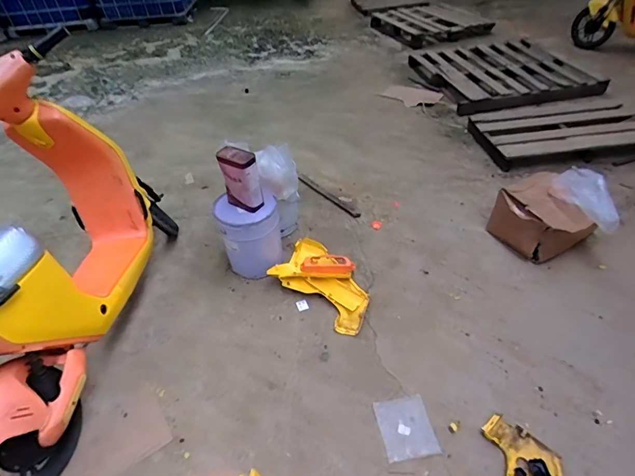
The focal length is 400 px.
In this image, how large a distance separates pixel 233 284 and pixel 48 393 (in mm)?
833

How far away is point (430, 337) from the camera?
5.424 ft

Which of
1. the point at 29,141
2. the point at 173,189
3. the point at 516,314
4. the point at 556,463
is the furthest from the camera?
the point at 173,189

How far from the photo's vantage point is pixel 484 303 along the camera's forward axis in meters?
1.776

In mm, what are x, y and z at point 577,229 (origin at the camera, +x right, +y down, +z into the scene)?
(1221, -38, 1877)

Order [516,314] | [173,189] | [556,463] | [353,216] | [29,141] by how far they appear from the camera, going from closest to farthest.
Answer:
[556,463]
[29,141]
[516,314]
[353,216]
[173,189]

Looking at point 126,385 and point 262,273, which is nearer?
point 126,385

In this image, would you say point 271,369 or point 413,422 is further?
point 271,369

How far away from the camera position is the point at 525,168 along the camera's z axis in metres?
2.619

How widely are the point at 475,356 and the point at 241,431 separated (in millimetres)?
934

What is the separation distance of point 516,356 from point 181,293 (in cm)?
147.5

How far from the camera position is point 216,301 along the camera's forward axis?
6.017 feet

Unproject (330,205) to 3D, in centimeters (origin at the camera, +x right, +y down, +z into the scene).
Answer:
(7.6, -19.3, 238.4)

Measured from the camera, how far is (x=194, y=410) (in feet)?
4.808

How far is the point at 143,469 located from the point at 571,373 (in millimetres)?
1582

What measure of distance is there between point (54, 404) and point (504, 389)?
1528 millimetres

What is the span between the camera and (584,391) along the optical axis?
1.452 m

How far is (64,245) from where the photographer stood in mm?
2241

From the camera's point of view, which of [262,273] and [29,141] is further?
[262,273]

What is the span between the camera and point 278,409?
1.449 metres

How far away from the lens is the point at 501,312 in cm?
173.5

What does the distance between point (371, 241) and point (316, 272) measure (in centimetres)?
38.2

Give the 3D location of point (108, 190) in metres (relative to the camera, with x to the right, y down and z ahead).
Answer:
(-0.881, -0.200, 1.687)
